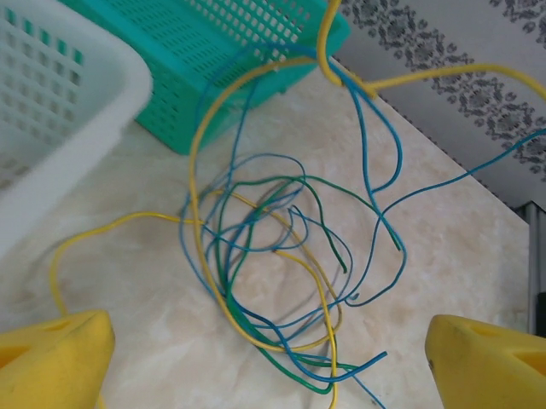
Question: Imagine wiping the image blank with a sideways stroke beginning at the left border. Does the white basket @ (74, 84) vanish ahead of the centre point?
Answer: Yes

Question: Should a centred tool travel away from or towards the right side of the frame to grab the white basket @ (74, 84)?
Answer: Away from

